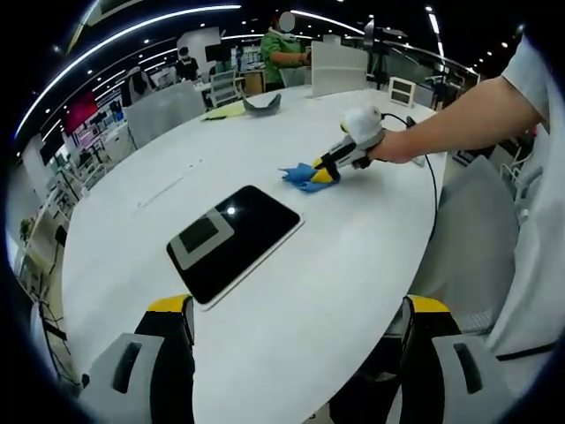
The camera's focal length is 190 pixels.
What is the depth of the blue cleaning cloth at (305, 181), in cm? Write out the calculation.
Physical span ≈ 4.9 cm
Opposite edges: (301, 189), (312, 169)
Span in the image = √((312 − 301)² + (189 − 169)²) = 23 px
Depth = focal length × physical span ÷ span in the image = 190 × 4.9 ÷ 23 = 40.5 cm
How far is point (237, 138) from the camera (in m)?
0.588
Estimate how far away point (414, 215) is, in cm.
33.4
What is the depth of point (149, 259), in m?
0.290
